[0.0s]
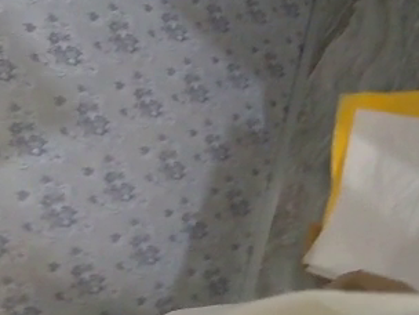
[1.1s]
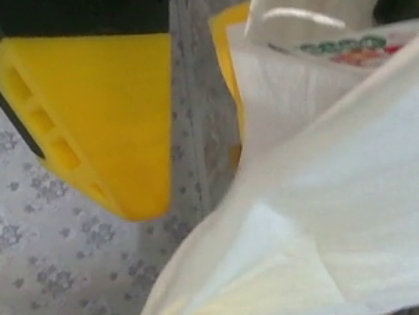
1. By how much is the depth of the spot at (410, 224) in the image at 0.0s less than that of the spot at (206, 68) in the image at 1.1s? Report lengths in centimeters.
22.8 centimeters.
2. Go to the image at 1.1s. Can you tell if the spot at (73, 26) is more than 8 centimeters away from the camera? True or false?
True.
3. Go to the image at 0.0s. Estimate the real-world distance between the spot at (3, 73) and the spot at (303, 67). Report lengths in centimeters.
48.9 centimeters.
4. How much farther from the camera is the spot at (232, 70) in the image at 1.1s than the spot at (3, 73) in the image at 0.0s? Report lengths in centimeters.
11.4 centimeters.
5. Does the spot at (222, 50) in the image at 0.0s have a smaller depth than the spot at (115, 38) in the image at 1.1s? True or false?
False.
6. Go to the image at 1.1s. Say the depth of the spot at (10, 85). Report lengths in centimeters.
15.1 centimeters.
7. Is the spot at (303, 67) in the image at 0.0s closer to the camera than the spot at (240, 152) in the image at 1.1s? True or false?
False.
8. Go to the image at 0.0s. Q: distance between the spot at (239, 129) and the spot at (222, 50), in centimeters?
11.6 centimeters.
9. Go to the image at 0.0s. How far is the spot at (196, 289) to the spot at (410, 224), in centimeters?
28.6 centimeters.
